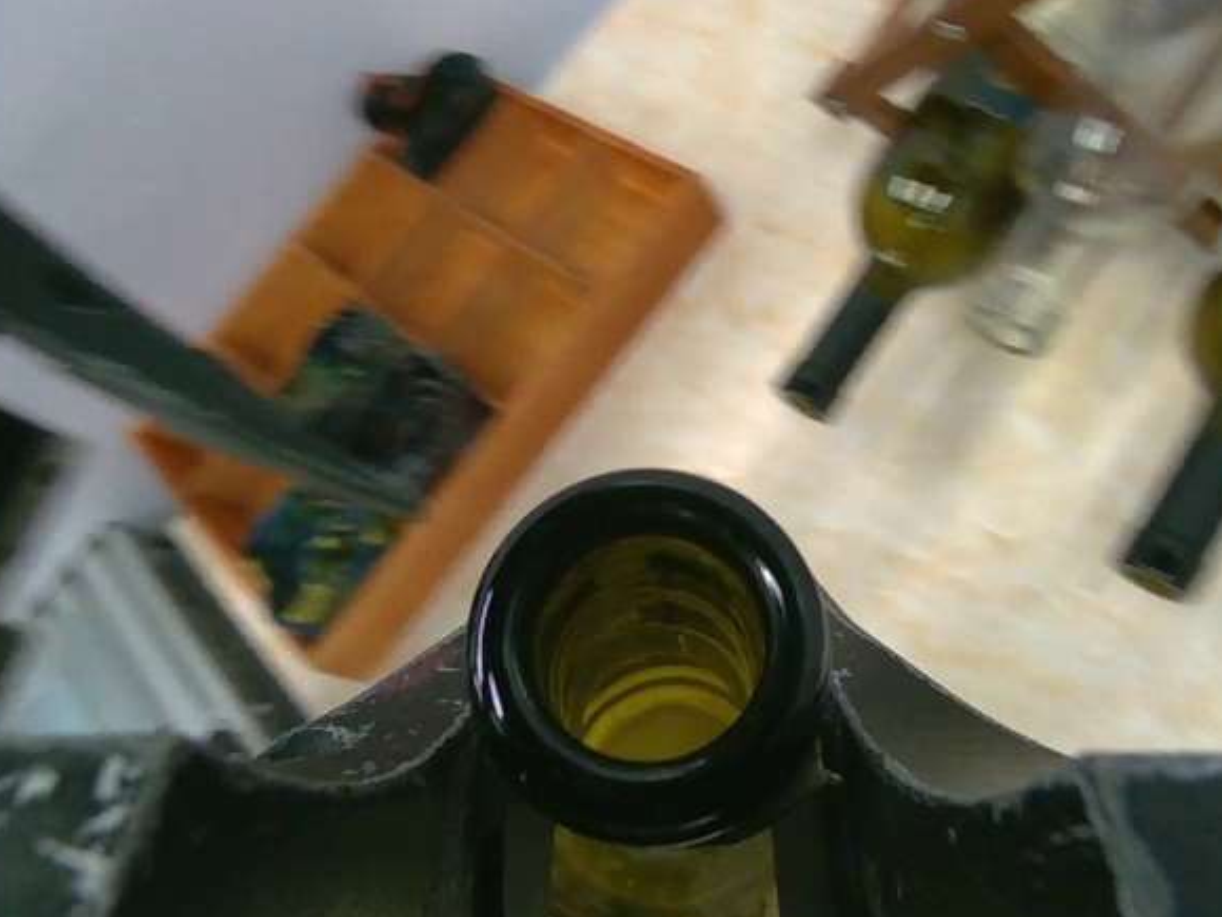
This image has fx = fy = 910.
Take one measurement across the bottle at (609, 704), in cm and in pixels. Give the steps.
Real size ≈ 3.3 cm
Opposite edges: (472, 704), (820, 704)
Size in pixels = 820 − 472 = 348 px
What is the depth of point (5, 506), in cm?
19.9
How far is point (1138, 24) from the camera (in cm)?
32.1
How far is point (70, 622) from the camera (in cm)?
62.4
